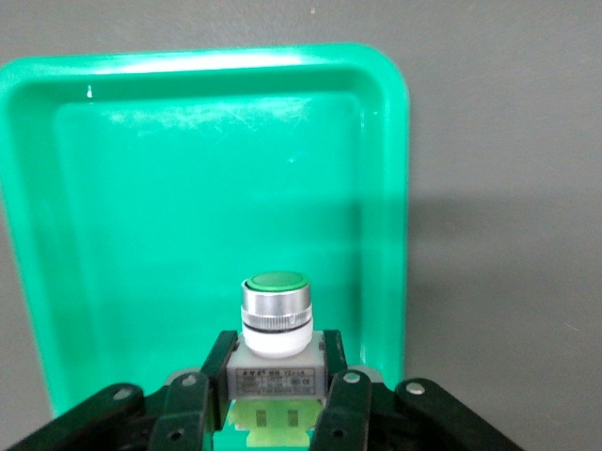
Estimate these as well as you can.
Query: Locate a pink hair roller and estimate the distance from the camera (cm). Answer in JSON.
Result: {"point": null, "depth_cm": null}
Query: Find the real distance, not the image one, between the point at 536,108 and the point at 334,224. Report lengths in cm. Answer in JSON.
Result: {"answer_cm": 15.7}
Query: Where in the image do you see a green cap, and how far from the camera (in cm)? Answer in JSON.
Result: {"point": [277, 281], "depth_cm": 14.4}
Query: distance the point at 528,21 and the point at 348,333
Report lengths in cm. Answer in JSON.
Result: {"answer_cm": 24.5}
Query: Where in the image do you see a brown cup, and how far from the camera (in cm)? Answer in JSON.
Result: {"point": null, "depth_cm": null}
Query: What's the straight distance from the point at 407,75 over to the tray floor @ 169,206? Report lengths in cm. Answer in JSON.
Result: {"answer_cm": 18.6}
